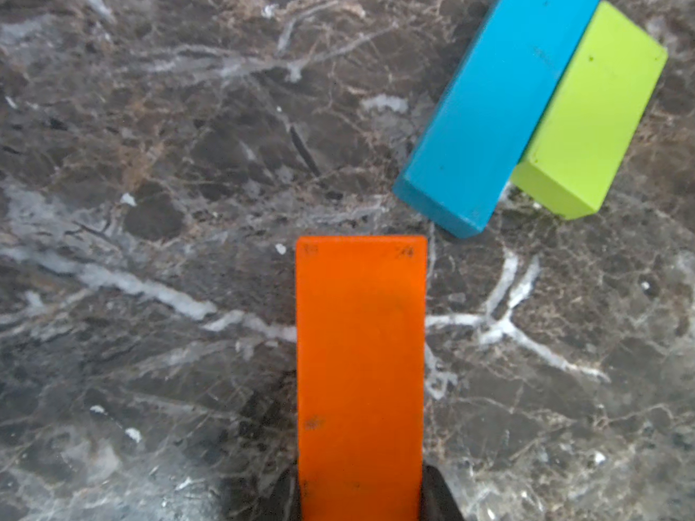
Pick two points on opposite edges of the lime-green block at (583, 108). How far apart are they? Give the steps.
Real size ≈ 3.1 cm
Edges: (553, 93), (633, 134)
Size in pixels = √((633 - 553)² + (134 - 93)²) = 90 px
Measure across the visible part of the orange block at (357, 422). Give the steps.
Real size ≈ 2.9 cm
Edges: (298, 422), (422, 422)
Size in pixels = 422 - 298 = 124 px
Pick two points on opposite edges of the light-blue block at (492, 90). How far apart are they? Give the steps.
Real size ≈ 3.0 cm
Edges: (458, 71), (540, 116)
Size in pixels = √((540 - 458)² + (116 - 71)²) = 94 px
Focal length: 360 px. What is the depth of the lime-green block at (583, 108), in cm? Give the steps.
Distance = focal length · real size / size in pixels = 360 · 3.1 / 90 = 12.4 cm
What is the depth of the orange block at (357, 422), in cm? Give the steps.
Distance = focal length · real size / size in pixels = 360 · 2.9 / 124 = 8.4 cm
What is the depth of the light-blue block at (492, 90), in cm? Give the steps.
Distance = focal length · real size / size in pixels = 360 · 3.0 / 94 = 11.5 cm
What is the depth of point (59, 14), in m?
0.10
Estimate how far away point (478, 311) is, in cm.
12.3
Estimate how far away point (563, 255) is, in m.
0.13
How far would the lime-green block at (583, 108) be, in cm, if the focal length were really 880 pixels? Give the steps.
Distance = focal length · real size / size in pixels = 880 · 3.1 / 90 = 30.3 cm
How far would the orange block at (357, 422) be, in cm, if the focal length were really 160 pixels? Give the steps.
Distance = focal length · real size / size in pixels = 160 · 2.9 / 124 = 3.7 cm
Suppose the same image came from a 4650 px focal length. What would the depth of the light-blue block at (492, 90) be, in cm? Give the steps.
Distance = focal length · real size / size in pixels = 4650 · 3.0 / 94 = 148.4 cm
